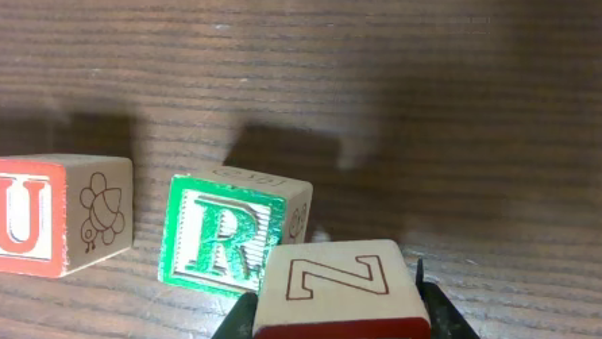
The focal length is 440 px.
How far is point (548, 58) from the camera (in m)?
0.118
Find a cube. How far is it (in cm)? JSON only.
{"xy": [340, 328], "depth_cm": 7.4}
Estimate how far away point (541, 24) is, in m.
0.118
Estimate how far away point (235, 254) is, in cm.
10.5
